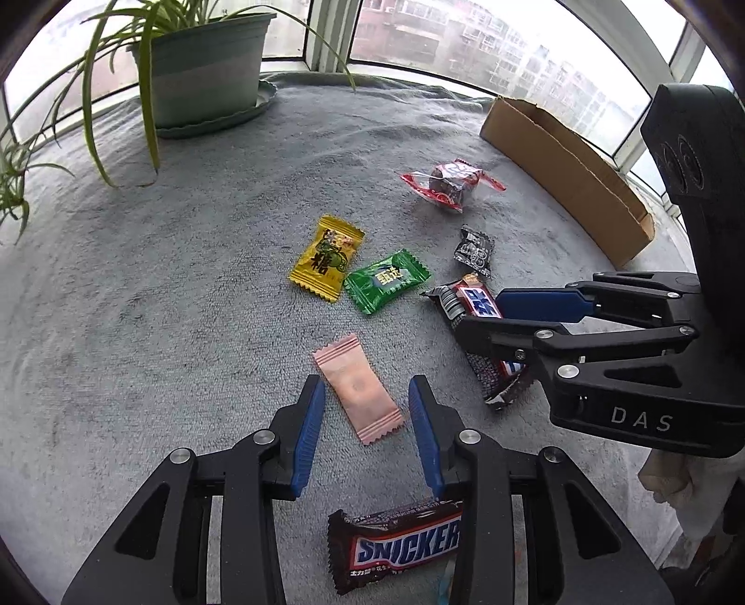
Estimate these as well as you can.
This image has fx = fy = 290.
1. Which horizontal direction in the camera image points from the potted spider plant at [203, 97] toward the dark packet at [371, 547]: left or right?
Right
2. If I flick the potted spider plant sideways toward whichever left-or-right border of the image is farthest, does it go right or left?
Right
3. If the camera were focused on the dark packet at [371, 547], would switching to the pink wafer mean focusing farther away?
Yes
